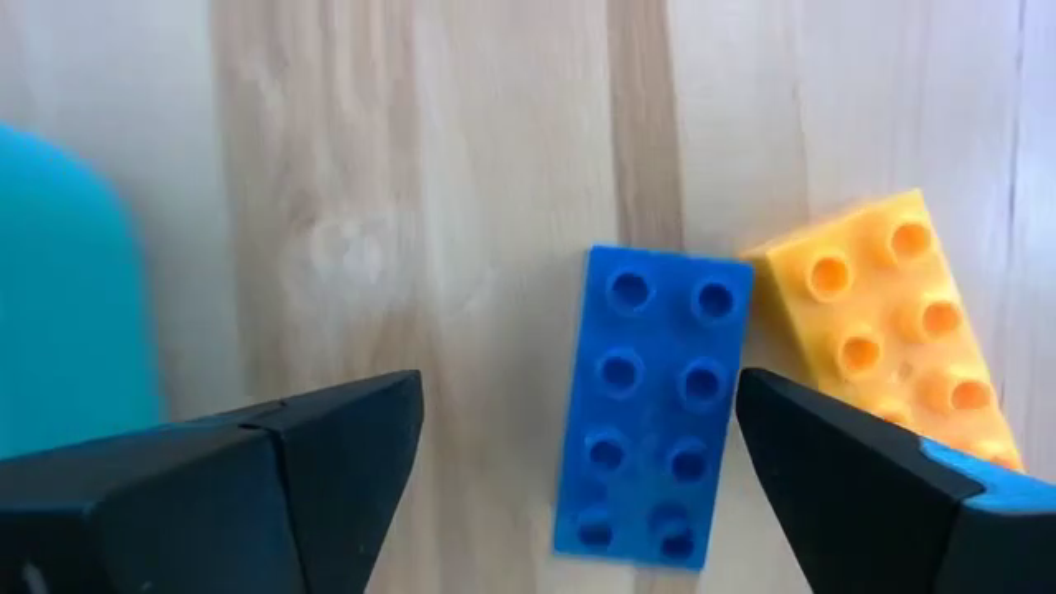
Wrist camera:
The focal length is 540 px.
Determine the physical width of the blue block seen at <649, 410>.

2.9 cm

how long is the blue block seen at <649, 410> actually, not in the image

5.9 cm

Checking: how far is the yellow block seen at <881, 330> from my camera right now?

10.0 cm

